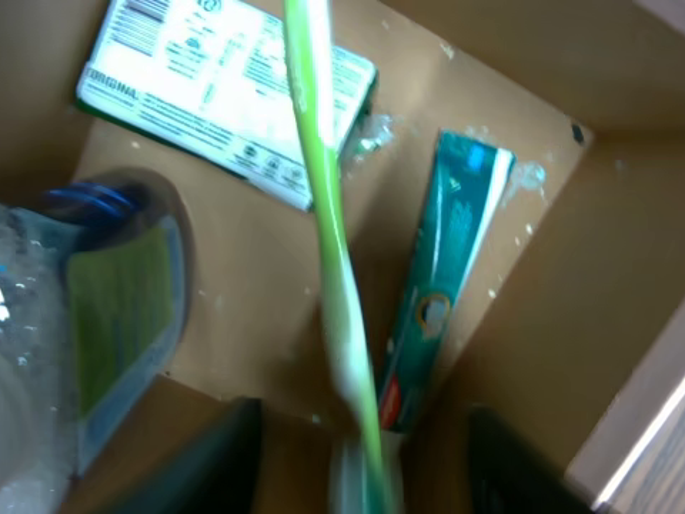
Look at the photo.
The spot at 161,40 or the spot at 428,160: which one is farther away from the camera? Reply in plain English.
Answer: The spot at 428,160 sits farther back.
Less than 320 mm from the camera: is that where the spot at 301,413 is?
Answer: Yep.
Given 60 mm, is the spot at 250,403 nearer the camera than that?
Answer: Nope.
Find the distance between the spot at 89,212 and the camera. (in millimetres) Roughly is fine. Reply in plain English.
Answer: Maybe 136 mm.
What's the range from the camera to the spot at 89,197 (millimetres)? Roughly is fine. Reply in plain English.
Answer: Looks like 149 mm.
